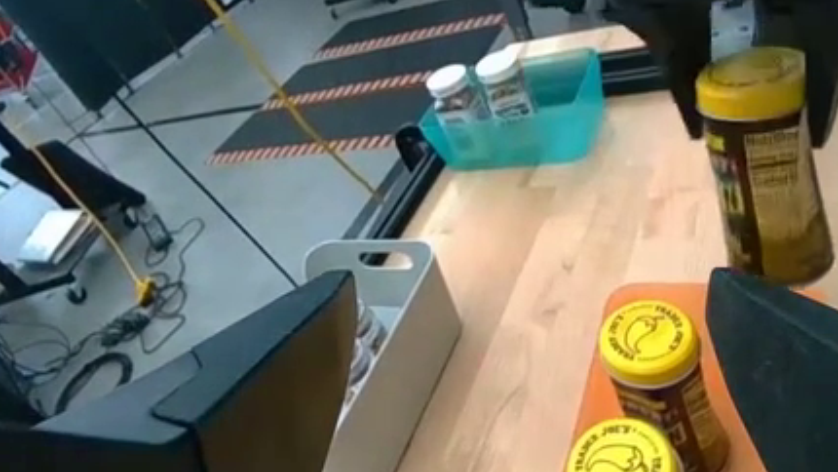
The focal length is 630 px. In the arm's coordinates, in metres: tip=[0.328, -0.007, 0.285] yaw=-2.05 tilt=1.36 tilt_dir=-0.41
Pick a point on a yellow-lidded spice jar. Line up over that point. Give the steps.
Yellow-lidded spice jar: at (764, 164)
Going straight down, the gripper lands: below the image
Gap right in the image ≈ 0.091 m
Gap up in the image ≈ 0.152 m
Image right, in the arm's axes = (cos(yaw), sin(yaw)) = (cos(-2.05), sin(-2.05)) = (-0.461, -0.887)
Image up, in the arm's axes = (-sin(yaw), cos(yaw)) = (0.887, -0.461)
Move = gap right * image right + gap up * image up = 0.091 * (-0.461, -0.887) + 0.152 * (0.887, -0.461) = (0.093, -0.151) m
New position = tip + move = (0.328, -0.007) + (0.093, -0.151) = (0.421, -0.158) m
Length of the move = sqrt(0.093^2 + (-0.151)^2) = 0.177 m
Lined up before moving (within 0.02 m)? 0.177 >= 0.02, so no
